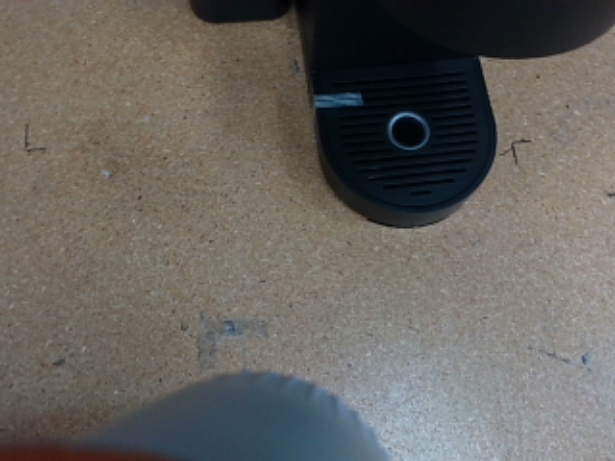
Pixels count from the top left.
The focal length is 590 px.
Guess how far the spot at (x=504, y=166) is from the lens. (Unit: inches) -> 16.5 inches
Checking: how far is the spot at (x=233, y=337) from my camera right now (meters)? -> 0.372 meters
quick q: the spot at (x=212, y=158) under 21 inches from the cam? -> yes
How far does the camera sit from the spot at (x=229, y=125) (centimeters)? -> 41.8 centimeters
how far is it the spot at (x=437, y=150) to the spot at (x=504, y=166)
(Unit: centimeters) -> 6.3 centimeters
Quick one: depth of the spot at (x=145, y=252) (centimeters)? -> 38.6 centimeters
